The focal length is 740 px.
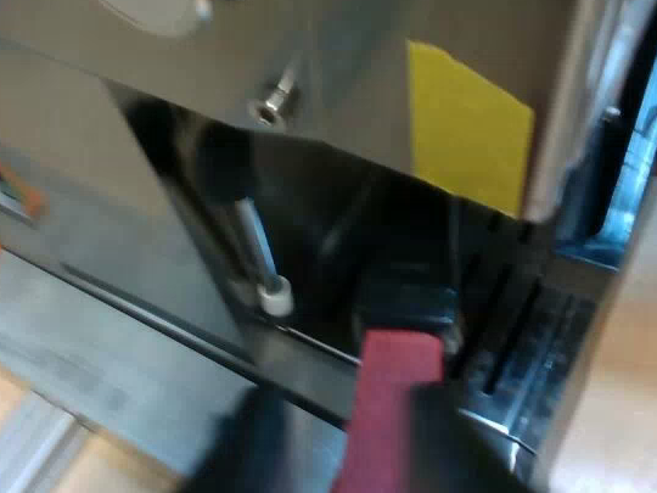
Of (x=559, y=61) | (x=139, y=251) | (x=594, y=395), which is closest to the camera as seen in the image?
(x=559, y=61)

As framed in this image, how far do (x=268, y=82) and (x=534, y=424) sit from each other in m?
0.201

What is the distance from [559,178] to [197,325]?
0.718 ft

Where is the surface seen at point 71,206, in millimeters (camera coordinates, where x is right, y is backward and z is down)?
(-106, -307, -16)

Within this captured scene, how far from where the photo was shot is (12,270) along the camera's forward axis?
375 mm

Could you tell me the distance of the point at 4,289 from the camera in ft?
1.215

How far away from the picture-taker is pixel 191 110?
0.201 m

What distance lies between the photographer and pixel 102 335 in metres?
0.352

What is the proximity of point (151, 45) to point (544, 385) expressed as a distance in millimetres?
217

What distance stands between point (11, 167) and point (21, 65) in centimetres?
8.1

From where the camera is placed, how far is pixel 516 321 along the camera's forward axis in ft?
1.089

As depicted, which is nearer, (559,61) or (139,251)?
(559,61)

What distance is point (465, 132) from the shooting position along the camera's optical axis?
0.150m

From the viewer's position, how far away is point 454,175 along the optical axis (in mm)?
162

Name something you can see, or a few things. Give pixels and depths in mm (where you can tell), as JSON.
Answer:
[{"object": "steel espresso machine", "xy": [459, 46], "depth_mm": 135}, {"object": "dark-handled metal holder", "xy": [410, 303]}]

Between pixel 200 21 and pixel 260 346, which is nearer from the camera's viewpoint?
pixel 200 21

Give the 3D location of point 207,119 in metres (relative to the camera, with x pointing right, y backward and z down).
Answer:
(-0.036, -0.223, -0.038)

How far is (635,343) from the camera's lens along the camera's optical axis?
380 millimetres
